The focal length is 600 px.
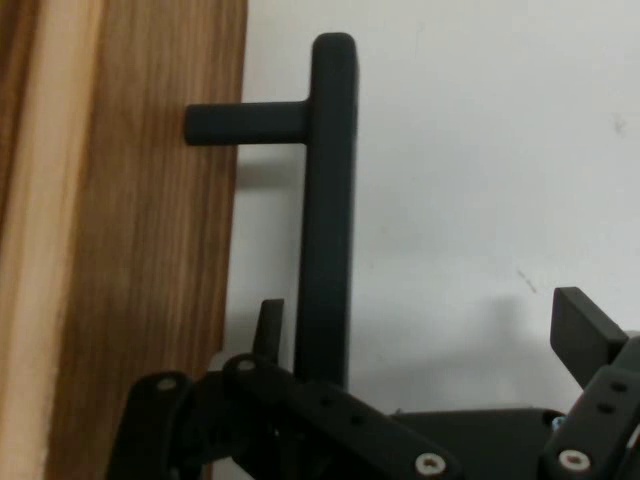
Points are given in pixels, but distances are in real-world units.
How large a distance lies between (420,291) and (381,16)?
11.7cm

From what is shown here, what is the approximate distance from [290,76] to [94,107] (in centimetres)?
12.9

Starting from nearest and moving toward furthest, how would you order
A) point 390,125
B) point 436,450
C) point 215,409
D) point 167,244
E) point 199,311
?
point 436,450 → point 215,409 → point 167,244 → point 199,311 → point 390,125

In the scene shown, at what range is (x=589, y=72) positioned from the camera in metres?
0.231

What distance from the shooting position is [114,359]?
14.9 cm

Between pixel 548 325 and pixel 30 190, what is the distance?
16.8 centimetres

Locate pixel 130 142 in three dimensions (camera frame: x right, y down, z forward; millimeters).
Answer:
(-49, -25, 156)

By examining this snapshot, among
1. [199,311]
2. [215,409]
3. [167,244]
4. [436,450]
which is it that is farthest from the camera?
[199,311]

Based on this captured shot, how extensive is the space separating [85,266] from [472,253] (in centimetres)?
14.0

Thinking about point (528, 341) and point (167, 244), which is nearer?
point (167, 244)

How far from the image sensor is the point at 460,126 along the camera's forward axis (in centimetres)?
23.6

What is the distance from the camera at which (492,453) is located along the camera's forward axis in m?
0.104

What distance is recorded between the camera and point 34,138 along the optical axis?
0.444ft

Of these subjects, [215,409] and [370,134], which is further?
[370,134]

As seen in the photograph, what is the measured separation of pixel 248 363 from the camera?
0.136m

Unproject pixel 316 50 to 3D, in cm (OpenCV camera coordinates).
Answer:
(-0.1, -5.5, 17.8)

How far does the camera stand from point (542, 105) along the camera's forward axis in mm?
232

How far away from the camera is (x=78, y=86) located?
0.136m

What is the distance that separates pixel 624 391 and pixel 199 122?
137mm

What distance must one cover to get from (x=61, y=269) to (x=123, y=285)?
0.081 feet

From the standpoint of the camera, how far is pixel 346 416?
0.107m

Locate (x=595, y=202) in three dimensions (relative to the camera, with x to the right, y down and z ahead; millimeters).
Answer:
(99, -13, 220)

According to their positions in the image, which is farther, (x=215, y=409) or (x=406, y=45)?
(x=406, y=45)
